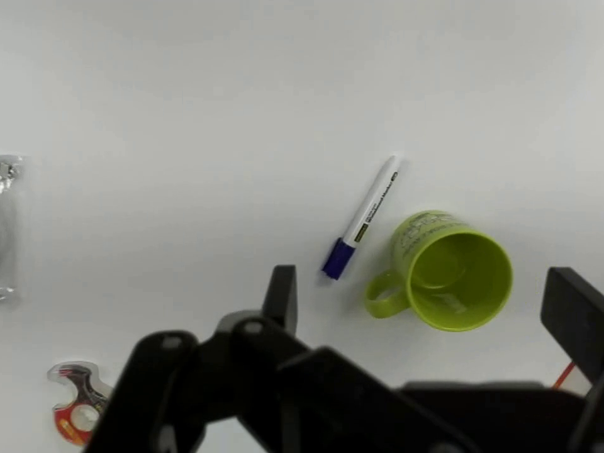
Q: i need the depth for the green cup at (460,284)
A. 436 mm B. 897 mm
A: A
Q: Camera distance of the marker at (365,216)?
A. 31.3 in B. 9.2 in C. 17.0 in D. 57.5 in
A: C
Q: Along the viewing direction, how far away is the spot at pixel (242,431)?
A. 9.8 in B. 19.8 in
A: B
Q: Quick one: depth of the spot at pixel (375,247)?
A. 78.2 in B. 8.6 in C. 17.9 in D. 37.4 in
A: C
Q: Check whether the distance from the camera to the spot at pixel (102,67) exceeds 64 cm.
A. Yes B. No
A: B
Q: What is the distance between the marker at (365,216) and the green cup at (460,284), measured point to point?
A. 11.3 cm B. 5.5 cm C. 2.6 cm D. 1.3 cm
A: A
